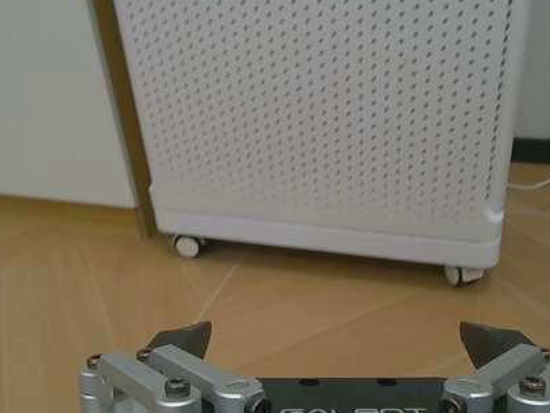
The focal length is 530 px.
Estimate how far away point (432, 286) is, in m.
0.829
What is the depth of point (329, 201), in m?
0.785
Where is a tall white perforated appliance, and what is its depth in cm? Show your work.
Location: (321, 54)
Opposite edges: (131, 79), (518, 79)
Span in pixels = 518 − 131 = 387 px
Actual span ≈ 53.7 cm
Distance from the camera = focal length × actual span / span in pixels = 530 × 53.7 / 387 = 73.5 cm
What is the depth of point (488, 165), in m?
0.691
